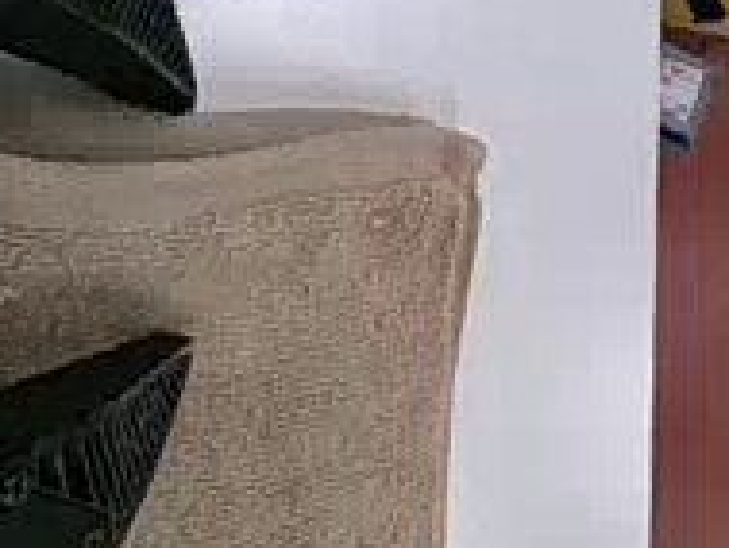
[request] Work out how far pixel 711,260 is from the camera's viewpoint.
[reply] around 239.9 centimeters
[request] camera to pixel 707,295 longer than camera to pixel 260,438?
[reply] yes
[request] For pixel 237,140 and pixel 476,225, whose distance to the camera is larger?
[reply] pixel 476,225
